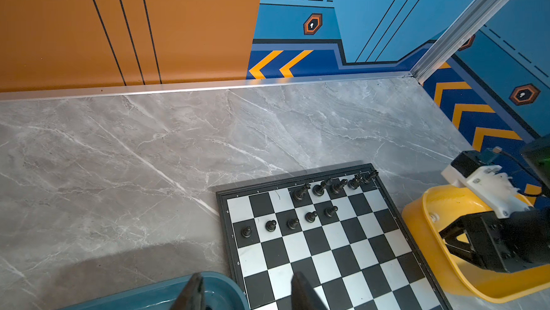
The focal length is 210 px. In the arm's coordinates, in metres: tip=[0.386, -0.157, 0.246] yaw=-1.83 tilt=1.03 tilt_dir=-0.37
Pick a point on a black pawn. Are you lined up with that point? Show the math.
Black pawn: at (331, 210)
Where the gripper would land if lowered straight down: (216, 297)
Gap right in the picture ~ 0.174 m
Gap up in the picture ~ 0.111 m
Picture right, in the arm's axes = (cos(yaw), sin(yaw)) = (cos(-1.83), sin(-1.83)) = (-0.256, -0.967)
Picture up, in the arm's axes = (-sin(yaw), cos(yaw)) = (0.967, -0.256)
Move = gap right * picture right + gap up * picture up = 0.174 * (-0.256, -0.967) + 0.111 * (0.967, -0.256) = (0.063, -0.197) m
Goal = tip + move = (0.386, -0.157) + (0.063, -0.197) = (0.449, -0.354) m
Distance to move = sqrt(0.063**2 + (-0.197)**2) = 0.207 m
Lined up (within 0.02 m)? 0.207 >= 0.02, so no
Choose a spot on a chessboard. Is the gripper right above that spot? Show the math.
Chessboard: at (356, 254)
Where the gripper would land if lowered straight down: (216, 297)
Gap right in the picture ~ 0.214 m
Gap up in the picture ~ 0.053 m
Picture right, in the arm's axes = (cos(yaw), sin(yaw)) = (cos(-1.83), sin(-1.83)) = (-0.256, -0.967)
Picture up, in the arm's axes = (-sin(yaw), cos(yaw)) = (0.967, -0.256)
Move = gap right * picture right + gap up * picture up = 0.214 * (-0.256, -0.967) + 0.053 * (0.967, -0.256) = (-0.004, -0.221) m
Goal = tip + move = (0.386, -0.157) + (-0.004, -0.221) = (0.382, -0.378) m
Distance to move = sqrt((-0.004)**2 + (-0.221)**2) = 0.221 m
Lined up (within 0.02 m)? 0.221 >= 0.02, so no
